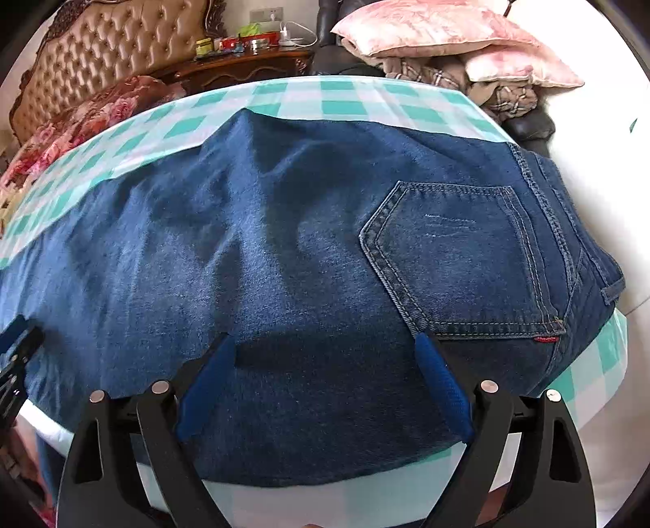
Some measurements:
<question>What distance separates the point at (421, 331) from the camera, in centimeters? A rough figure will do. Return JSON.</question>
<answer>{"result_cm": 11}</answer>
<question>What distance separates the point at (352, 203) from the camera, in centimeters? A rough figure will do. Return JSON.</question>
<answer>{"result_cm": 16}</answer>
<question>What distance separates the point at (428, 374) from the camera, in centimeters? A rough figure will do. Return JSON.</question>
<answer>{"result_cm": 9}</answer>
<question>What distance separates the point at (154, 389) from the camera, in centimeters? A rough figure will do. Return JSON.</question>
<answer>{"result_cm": 6}</answer>
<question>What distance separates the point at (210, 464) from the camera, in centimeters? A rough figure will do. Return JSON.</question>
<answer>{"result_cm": 8}</answer>
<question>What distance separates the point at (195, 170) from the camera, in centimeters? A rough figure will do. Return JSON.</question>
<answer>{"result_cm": 18}</answer>
